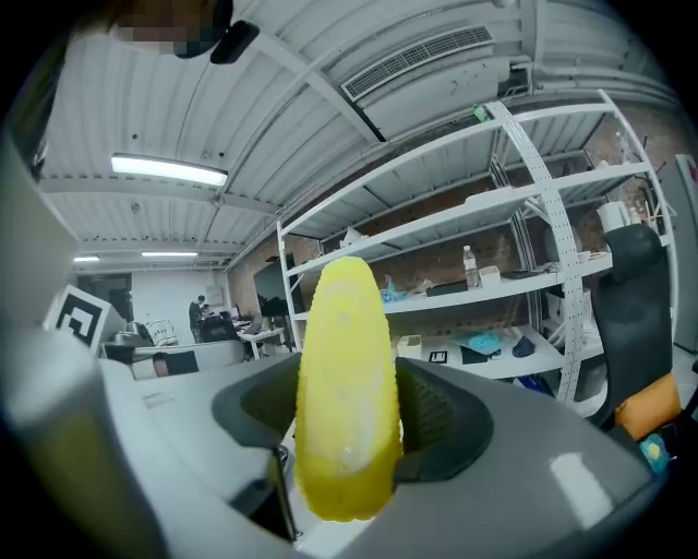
the point at (x=350, y=139) rearward offset from the point at (x=408, y=183): 0.46 metres
the point at (x=305, y=295) rearward offset from the point at (x=349, y=188): 1.28 metres
depth to the point at (x=317, y=153): 1.68 metres
direct distance the point at (x=350, y=139)–the point at (x=387, y=261): 1.46 metres
the point at (x=266, y=169) z-depth: 1.73 metres
camera depth of the point at (x=387, y=261): 1.55 metres
